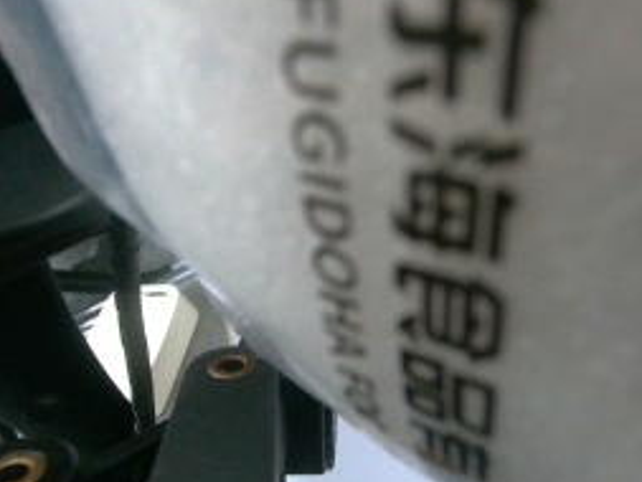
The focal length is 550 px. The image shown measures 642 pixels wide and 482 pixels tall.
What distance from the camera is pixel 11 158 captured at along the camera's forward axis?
0.876 ft

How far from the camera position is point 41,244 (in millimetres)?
233

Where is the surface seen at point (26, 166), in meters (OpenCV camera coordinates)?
(-0.130, -0.033, 0.259)

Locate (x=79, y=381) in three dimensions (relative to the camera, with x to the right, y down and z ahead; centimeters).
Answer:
(-14.4, 8.5, 34.5)

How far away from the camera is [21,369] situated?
31.7cm

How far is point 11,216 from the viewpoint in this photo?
0.764ft

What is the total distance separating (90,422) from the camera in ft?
1.199

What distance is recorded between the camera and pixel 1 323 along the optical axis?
0.961ft

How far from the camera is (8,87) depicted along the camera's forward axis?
0.947ft

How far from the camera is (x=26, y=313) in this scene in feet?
0.976

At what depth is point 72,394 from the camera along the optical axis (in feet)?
1.139

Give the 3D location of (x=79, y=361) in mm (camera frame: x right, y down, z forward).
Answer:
(-141, 71, 338)
